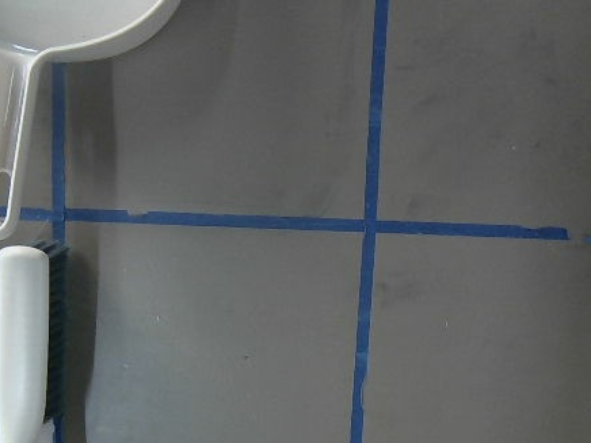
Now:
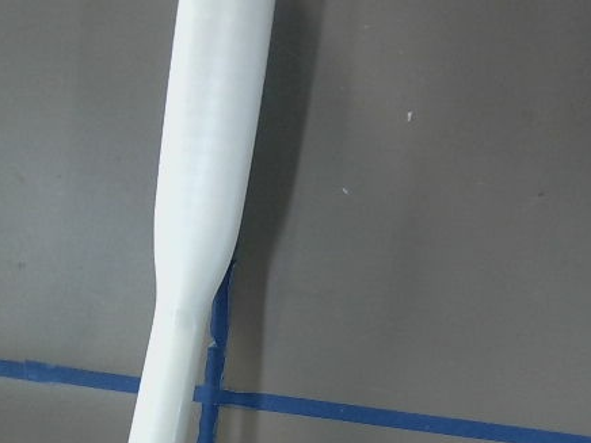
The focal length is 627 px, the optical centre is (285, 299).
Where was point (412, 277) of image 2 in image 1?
[175, 414]
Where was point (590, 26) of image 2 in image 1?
[256, 258]
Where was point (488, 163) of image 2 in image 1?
[210, 342]
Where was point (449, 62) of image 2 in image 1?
[176, 286]
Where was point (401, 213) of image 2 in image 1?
[162, 376]
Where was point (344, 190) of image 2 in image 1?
[125, 365]
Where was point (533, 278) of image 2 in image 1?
[250, 409]
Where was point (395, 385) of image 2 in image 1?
out of view
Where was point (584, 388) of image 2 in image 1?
out of view
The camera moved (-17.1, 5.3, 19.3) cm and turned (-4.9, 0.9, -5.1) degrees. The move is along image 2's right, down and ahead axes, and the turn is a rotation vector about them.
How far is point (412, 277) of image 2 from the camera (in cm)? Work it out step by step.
Same point in image 1: (175, 414)
Lens distortion: small
Corrected for the turn = (175, 414) rotated by (4.9, -0.9, 5.1) degrees = (159, 349)
Parallax in x = 159 − 412 = -253 px
Pixels from centre = 159 − 285 = -126 px
Depth = (focal length × move right − pixels from centre × move ahead) ÷ parallax = (627 × (-17.1) − (-126) × 19.3) ÷ (-253) = (-10721.7 − (-2431.8)) ÷ (-253) = -8289.9 ÷ (-253) = 32.8 cm
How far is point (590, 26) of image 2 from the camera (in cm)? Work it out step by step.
Same point in image 1: (256, 258)
Lens distortion: small
Corrected for the turn = (256, 258) rotated by (4.9, -0.9, 5.1) degrees = (252, 201)
Parallax in x = 252 − 590 = -338 px
Pixels from centre = 252 − 285 = -33 px
Depth = (focal length × move right − pixels from centre × move ahead) ÷ parallax = (627 × (-17.1) − (-33) × 19.3) ÷ (-338) = (-10721.7 − (-636.9)) ÷ (-338) = -10084.8 ÷ (-338) = 29.8 cm
